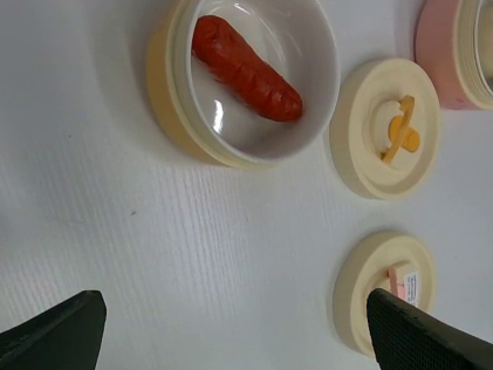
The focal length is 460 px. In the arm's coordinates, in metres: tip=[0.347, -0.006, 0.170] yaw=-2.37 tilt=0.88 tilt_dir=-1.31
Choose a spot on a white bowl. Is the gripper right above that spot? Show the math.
White bowl: pixel (265, 2)
Going straight down, the gripper lands at: (105, 245)
Error right in the picture ≈ 0.096 m
Error up in the picture ≈ 0.149 m
Picture right, in the arm's axes = (cos(yaw), sin(yaw)) = (cos(-2.37), sin(-2.37)) = (-0.717, -0.697)
Picture up, in the arm's axes = (-sin(yaw), cos(yaw)) = (0.697, -0.717)
Move = error right × picture right + error up × picture up = 0.096 × (-0.717, -0.697) + 0.149 × (0.697, -0.717) = (0.035, -0.174) m
Goal = tip + move = (0.347, -0.006) + (0.035, -0.174) = (0.382, -0.180) m
Length of the move = √(0.035² + (-0.174)²) = 0.177 m
Lined up (within 0.02 m)? 0.177 ≥ 0.02, so no
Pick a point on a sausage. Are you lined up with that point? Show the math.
Sausage: pixel (220, 48)
Going straight down, the gripper lands at: (105, 245)
Error right in the picture ≈ 0.053 m
Error up in the picture ≈ 0.110 m
Picture right, in the arm's axes = (cos(yaw), sin(yaw)) = (cos(-2.37), sin(-2.37)) = (-0.717, -0.697)
Picture up, in the arm's axes = (-sin(yaw), cos(yaw)) = (0.697, -0.717)
Move = error right × picture right + error up × picture up = 0.053 × (-0.717, -0.697) + 0.110 × (0.697, -0.717) = (0.039, -0.116) m
Goal = tip + move = (0.347, -0.006) + (0.039, -0.116) = (0.386, -0.122) m
Length of the move = √(0.039² + (-0.116)²) = 0.122 m
Lined up (within 0.02 m)? 0.122 ≥ 0.02, so no
